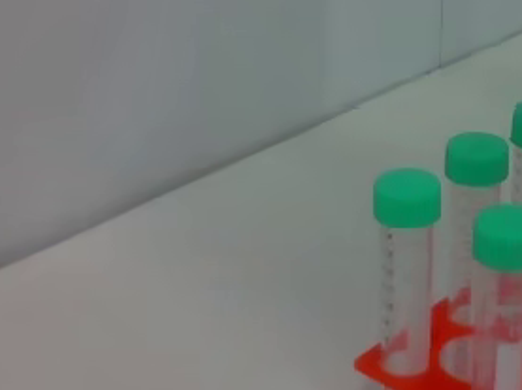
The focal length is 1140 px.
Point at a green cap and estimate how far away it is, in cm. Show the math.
Pixel: (509, 232)
Opposite edges: (509, 204), (509, 272)
Size in pixels = 272 - 204 = 68 px
Actual size ≈ 2.0 cm
Distance from the camera = focal length · actual size / size in pixels = 1140 · 2.0 / 68 = 33.5 cm
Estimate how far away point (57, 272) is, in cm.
50.3
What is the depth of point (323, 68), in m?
0.650
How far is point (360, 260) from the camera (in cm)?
52.2
